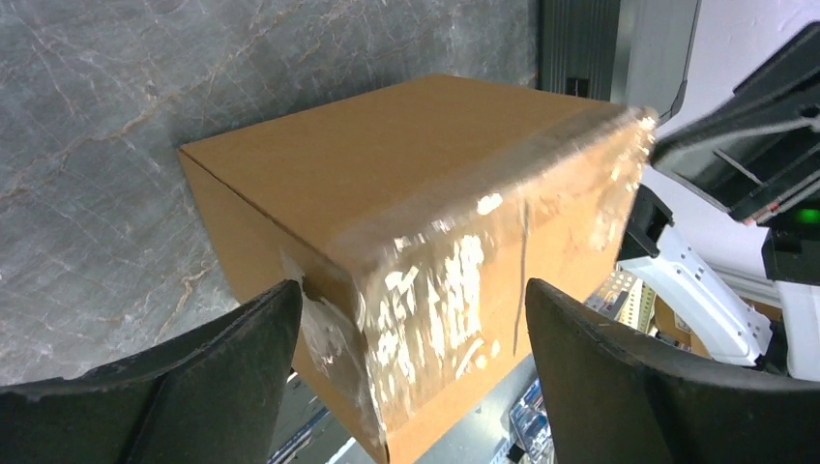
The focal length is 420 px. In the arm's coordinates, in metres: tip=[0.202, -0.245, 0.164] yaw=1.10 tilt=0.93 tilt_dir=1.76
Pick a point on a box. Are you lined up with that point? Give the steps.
Box: at (439, 188)
Where the gripper would land if lowered straight down: (411, 285)
Gap right in the picture: about 0.022 m
Gap up in the picture: about 0.030 m
Picture right, in the arm's axes = (cos(yaw), sin(yaw)) = (cos(1.10), sin(1.10)) = (0.454, 0.891)
Picture up, in the arm's axes = (-sin(yaw), cos(yaw)) = (-0.891, 0.454)
Move = gap right * picture right + gap up * picture up = 0.022 * (0.454, 0.891) + 0.030 * (-0.891, 0.454) = (-0.017, 0.033) m
Target = tip + move = (0.202, -0.245) + (-0.017, 0.033) = (0.185, -0.212) m
Length of the move = sqrt((-0.017)^2 + 0.033^2) = 0.037 m
Lined up (within 0.02 m)? 0.037 >= 0.02, so no
